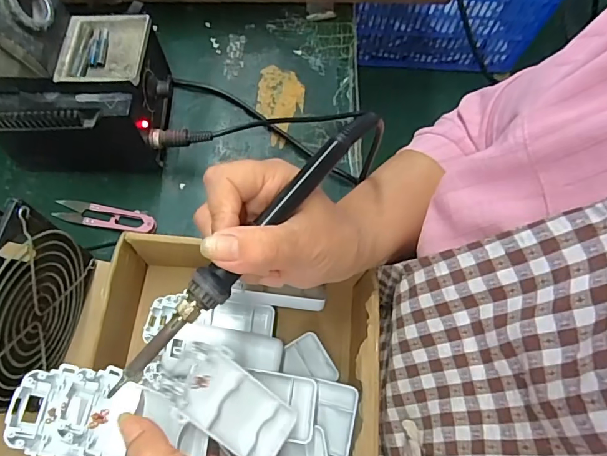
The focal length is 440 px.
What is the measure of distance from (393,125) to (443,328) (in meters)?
1.146

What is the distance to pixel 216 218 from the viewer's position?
23.2 centimetres

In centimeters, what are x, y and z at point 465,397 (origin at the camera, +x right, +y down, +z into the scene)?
(9.1, 9.8, 26.2)

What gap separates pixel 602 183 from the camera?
240mm

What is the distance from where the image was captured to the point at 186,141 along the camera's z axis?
404mm

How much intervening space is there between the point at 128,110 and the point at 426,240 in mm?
250

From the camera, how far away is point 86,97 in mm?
349

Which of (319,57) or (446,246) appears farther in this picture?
(319,57)

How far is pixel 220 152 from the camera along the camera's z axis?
1.462 ft

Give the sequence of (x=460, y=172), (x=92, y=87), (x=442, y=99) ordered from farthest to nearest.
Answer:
(x=442, y=99) > (x=92, y=87) > (x=460, y=172)

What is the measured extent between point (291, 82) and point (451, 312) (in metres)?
0.314

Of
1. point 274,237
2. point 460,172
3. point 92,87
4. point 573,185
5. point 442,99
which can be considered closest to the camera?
point 274,237

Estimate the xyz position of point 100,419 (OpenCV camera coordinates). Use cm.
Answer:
(-12.0, 11.2, 23.9)

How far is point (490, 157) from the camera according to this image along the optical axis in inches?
10.66

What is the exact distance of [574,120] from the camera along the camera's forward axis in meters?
0.243

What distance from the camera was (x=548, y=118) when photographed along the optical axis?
0.825 ft

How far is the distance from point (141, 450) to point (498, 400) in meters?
0.190

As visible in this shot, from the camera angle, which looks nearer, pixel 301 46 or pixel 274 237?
pixel 274 237

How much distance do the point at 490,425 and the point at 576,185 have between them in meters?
0.133

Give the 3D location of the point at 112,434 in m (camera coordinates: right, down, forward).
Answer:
(-0.112, 0.121, 0.239)

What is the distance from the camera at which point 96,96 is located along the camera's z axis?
13.76 inches

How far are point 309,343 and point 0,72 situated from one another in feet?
1.180

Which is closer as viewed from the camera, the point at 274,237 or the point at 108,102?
the point at 274,237
